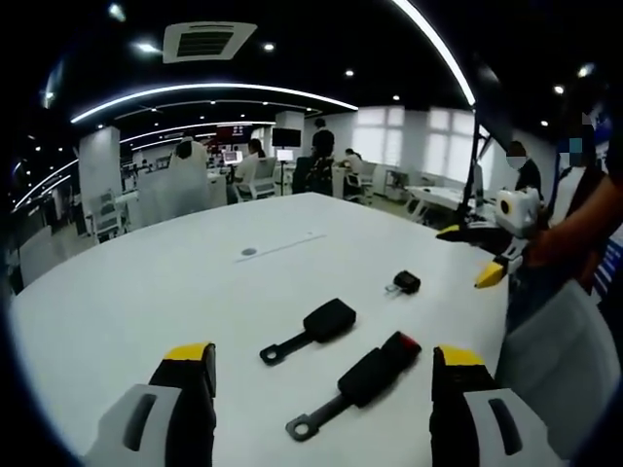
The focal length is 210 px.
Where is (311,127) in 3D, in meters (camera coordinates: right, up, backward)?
(-0.301, 3.660, -5.399)

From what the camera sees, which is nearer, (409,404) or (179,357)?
(179,357)

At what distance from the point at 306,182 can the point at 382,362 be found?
9.667 feet

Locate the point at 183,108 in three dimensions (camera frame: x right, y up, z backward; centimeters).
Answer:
(-363.4, 372.0, -352.1)

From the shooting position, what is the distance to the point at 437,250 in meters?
0.612

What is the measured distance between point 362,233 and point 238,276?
0.442 metres

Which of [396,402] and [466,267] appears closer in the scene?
[396,402]

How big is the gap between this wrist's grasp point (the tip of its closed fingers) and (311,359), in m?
0.183

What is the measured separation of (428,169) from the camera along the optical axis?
139.83 inches

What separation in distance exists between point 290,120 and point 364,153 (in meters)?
2.485

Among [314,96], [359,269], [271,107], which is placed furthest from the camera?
[271,107]

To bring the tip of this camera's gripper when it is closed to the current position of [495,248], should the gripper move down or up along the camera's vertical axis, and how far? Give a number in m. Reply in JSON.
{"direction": "up", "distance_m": 0.061}

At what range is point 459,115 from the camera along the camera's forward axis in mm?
2654

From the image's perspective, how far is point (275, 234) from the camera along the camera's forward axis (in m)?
0.665

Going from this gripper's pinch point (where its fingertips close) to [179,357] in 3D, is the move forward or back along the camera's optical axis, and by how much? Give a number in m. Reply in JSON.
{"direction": "back", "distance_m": 0.042}

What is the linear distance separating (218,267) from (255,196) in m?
2.431

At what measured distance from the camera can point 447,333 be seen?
11.94 inches

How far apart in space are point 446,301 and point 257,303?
39.5 cm

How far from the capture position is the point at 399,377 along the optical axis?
23.7cm

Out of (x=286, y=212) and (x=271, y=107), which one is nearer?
(x=286, y=212)

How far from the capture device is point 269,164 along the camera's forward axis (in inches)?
108.91

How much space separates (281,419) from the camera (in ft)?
0.590

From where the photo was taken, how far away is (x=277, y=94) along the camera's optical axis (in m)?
4.064

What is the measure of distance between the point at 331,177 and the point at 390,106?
256.0 cm

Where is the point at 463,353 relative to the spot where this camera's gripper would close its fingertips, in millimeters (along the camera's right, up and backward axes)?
(70, 5, 37)

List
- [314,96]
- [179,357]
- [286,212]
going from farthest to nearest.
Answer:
[314,96], [286,212], [179,357]

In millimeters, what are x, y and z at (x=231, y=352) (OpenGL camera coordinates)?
(-137, -155, -263)
